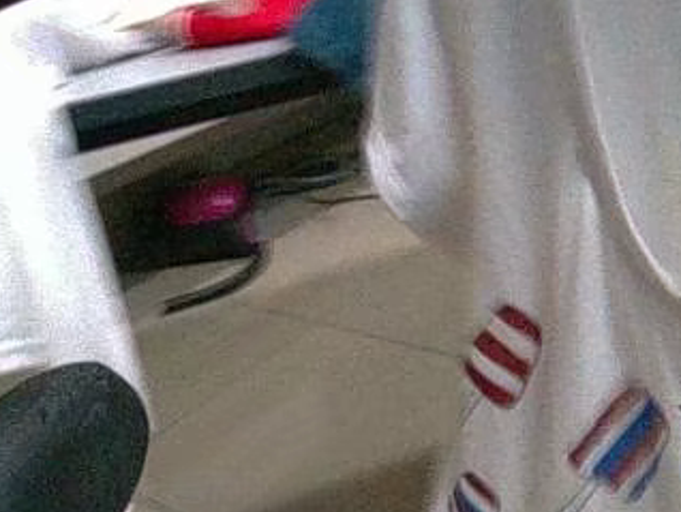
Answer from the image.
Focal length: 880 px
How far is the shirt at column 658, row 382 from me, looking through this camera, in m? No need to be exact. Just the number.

0.35

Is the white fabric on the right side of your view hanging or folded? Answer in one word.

Hanging

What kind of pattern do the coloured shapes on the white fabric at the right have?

Coloured stripes

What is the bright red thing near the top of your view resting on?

The bright red thing is on a pale tabletop with a dark edge.

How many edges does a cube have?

A cube has twelve edges.

